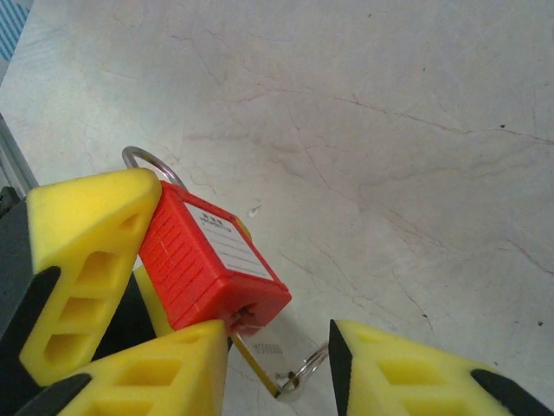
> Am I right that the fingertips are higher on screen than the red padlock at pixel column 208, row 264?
No.
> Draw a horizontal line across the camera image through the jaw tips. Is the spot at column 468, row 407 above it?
No.
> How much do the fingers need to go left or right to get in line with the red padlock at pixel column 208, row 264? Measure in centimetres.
Left by 1.8 cm.
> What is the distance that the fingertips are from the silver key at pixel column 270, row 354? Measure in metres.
0.008 m.
